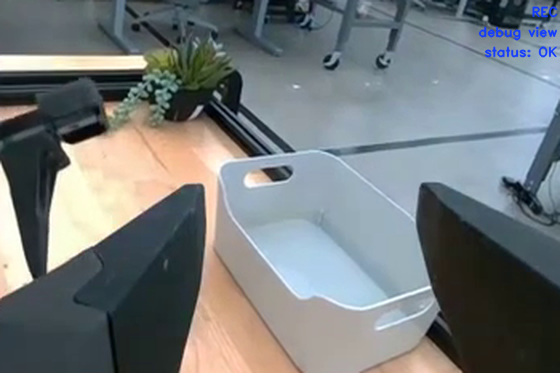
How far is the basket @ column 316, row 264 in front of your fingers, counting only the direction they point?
about 31.0 centimeters
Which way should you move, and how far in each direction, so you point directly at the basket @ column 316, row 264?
right 4.2 centimeters / down 24.6 centimeters
